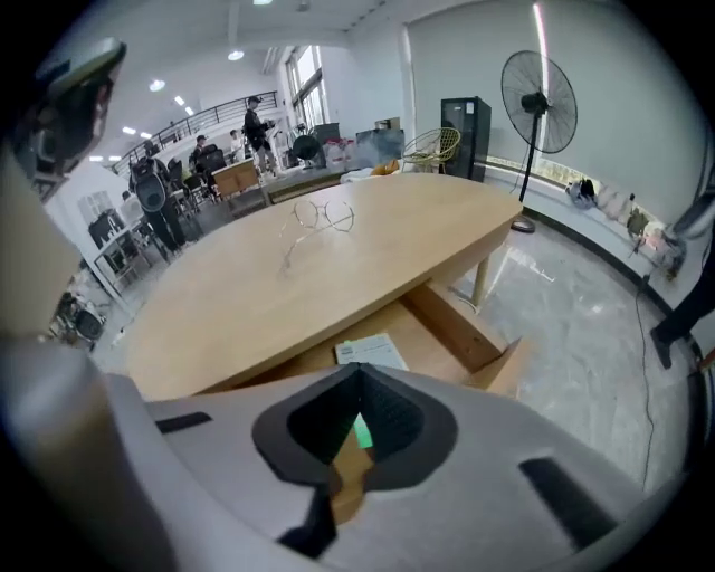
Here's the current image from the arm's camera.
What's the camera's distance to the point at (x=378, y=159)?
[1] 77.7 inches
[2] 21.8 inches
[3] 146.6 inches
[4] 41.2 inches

1

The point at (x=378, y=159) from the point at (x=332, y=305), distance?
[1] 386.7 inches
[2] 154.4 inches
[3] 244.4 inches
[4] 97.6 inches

4

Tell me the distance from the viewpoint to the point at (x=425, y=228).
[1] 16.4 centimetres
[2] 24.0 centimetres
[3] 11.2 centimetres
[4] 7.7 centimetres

2

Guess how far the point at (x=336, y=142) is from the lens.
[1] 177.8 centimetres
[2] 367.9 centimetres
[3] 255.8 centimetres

3

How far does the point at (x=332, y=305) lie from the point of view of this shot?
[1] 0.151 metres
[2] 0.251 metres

1

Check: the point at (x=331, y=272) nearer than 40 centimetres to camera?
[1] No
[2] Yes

2

